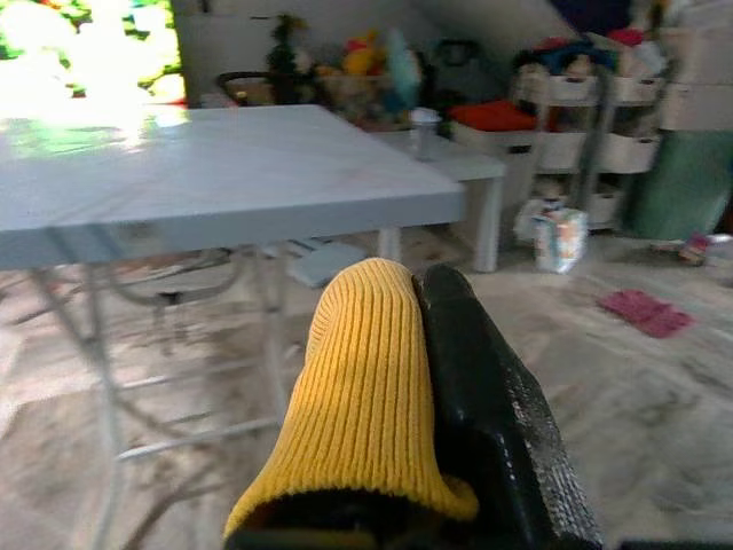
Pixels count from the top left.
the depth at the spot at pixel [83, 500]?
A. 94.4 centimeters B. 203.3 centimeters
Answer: A
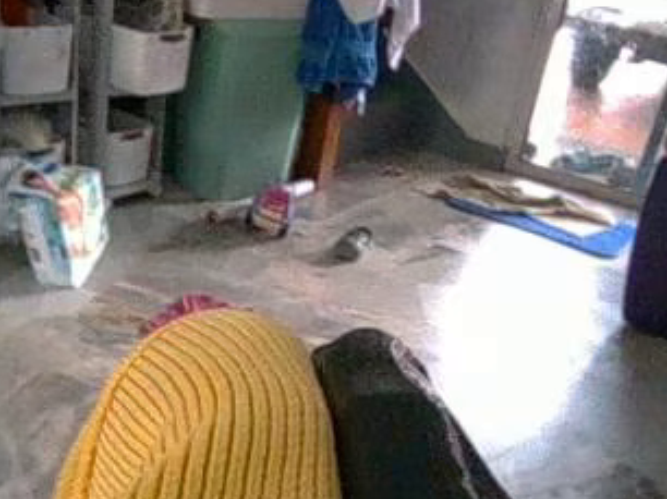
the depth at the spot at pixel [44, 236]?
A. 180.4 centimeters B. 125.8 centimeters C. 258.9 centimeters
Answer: A
